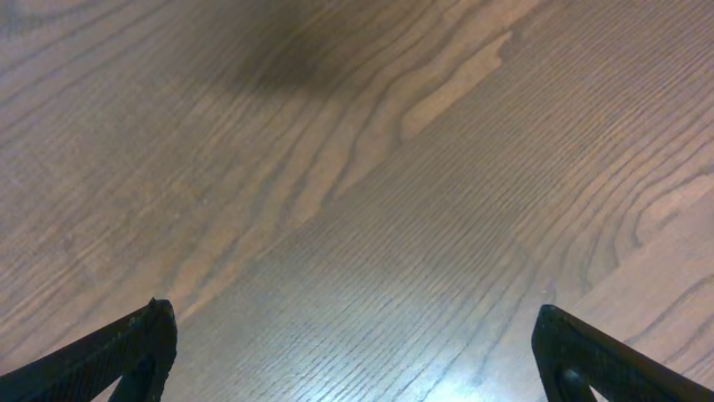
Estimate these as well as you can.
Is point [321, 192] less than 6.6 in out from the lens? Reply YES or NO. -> NO.
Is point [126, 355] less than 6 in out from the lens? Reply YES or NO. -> YES.
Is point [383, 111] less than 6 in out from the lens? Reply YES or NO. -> NO.
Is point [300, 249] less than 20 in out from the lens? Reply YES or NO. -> YES.
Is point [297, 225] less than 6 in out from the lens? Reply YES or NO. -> NO.
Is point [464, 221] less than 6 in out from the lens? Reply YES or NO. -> NO.
